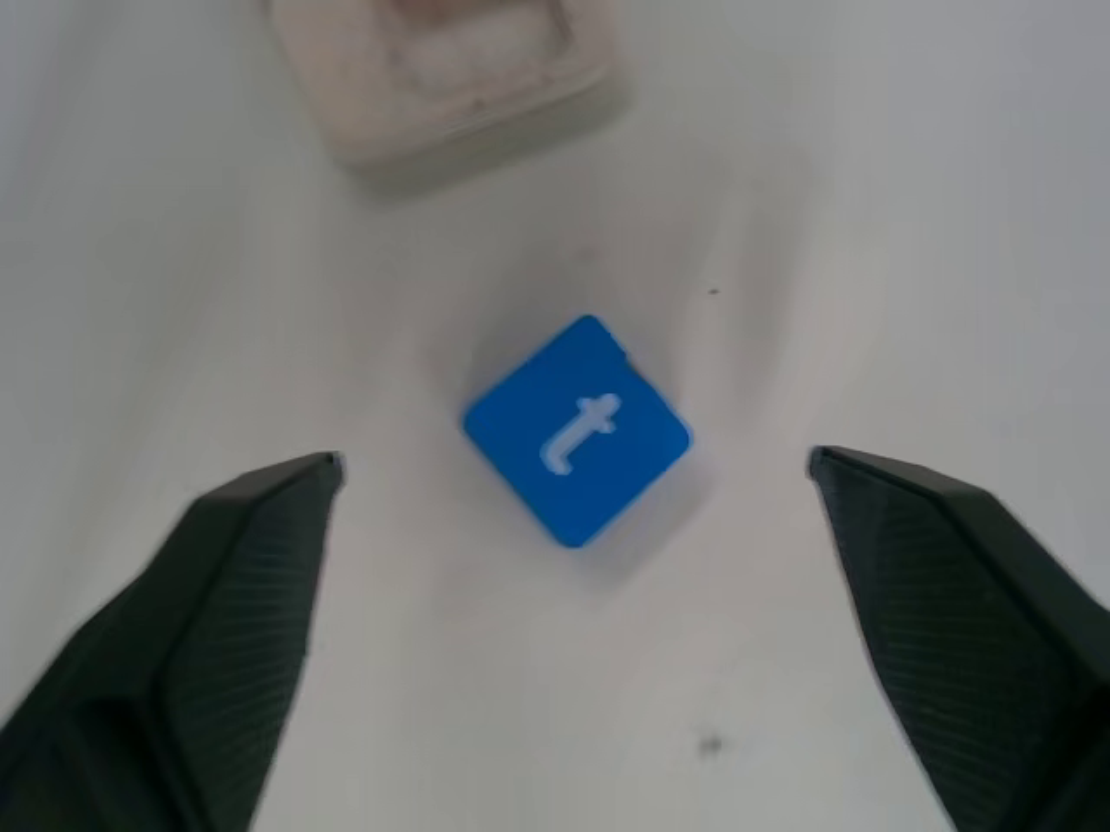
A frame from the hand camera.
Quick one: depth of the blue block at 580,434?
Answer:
13 centimeters
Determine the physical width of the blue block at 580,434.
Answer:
3 centimeters
